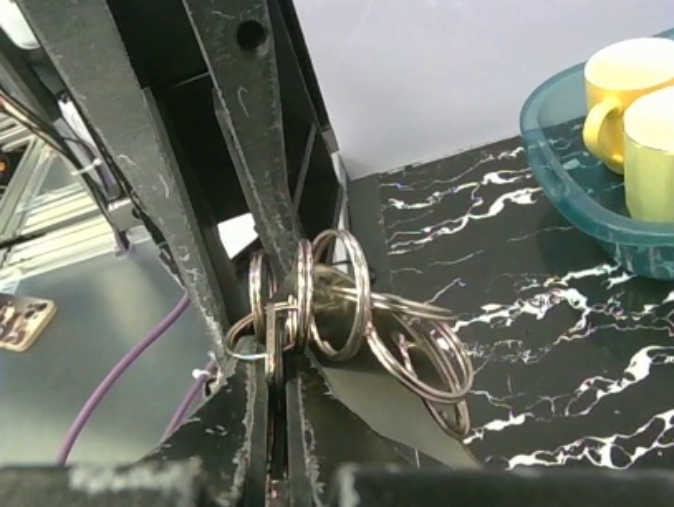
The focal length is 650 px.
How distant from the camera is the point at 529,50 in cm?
73.5

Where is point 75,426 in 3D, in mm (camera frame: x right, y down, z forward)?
(-252, 167, 602)

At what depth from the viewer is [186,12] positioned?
163 millimetres

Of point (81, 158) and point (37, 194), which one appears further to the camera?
point (37, 194)

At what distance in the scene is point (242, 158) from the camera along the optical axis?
0.157 m

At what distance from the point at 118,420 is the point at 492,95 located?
54.7 cm

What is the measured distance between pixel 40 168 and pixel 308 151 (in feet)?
3.384

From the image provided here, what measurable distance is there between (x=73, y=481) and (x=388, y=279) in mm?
612

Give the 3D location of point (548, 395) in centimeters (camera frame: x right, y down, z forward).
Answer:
(16.0, 10.8, 50.3)

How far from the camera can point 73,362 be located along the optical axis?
0.700 m

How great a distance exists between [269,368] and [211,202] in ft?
0.303

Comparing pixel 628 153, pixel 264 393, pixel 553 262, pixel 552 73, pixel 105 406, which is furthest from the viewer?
pixel 552 73

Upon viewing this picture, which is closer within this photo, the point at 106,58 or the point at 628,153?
the point at 106,58

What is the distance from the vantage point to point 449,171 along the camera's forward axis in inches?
28.62

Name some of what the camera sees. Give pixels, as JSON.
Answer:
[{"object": "rings", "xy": [403, 337]}]

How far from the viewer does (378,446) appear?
87 millimetres

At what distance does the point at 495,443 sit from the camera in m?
0.488

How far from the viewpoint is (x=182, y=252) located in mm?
158
